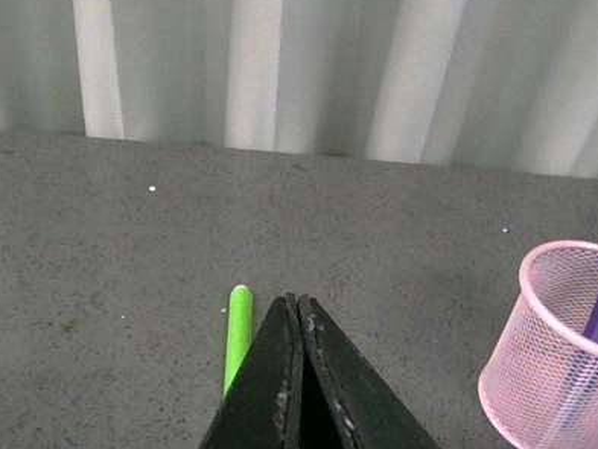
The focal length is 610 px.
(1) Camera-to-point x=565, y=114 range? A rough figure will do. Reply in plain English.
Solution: The camera is separated from point x=565, y=114 by 0.61 metres.
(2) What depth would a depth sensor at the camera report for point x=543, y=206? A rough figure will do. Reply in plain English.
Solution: Point x=543, y=206 sits 0.59 metres from the camera.
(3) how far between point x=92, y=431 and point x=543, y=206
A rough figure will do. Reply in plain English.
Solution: Taking depth into account, point x=92, y=431 and point x=543, y=206 are 0.45 metres apart.
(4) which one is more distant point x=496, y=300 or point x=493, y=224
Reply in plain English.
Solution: Looking at point x=496, y=300 and point x=493, y=224, the one further back is point x=493, y=224.
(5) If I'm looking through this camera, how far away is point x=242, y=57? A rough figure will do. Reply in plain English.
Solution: The camera is separated from point x=242, y=57 by 0.56 metres.
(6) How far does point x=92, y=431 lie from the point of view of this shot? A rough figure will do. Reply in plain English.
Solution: In this image, the depth of point x=92, y=431 is roughly 0.34 metres.
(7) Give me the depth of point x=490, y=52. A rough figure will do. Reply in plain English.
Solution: The range from the camera to point x=490, y=52 is 0.58 metres.
